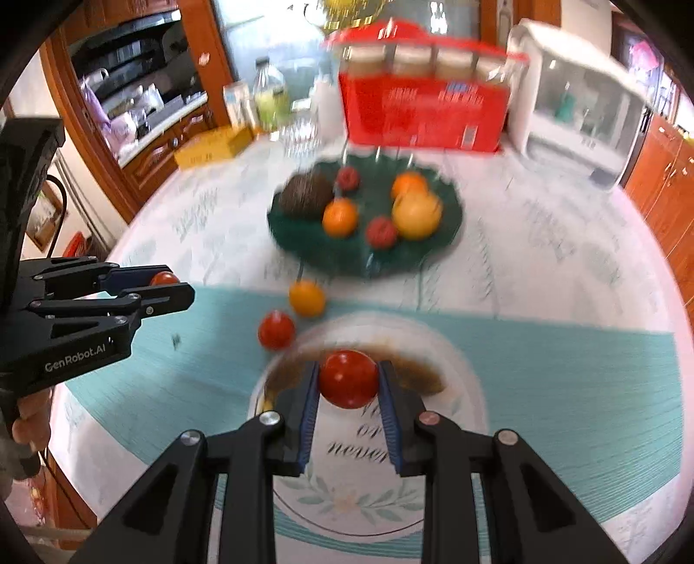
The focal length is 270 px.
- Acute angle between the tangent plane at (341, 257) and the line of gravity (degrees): 70
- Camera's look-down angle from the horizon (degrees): 54
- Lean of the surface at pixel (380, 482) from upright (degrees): 90
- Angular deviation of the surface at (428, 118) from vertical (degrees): 7
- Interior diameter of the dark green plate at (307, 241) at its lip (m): 0.214
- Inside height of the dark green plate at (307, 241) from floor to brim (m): 0.018
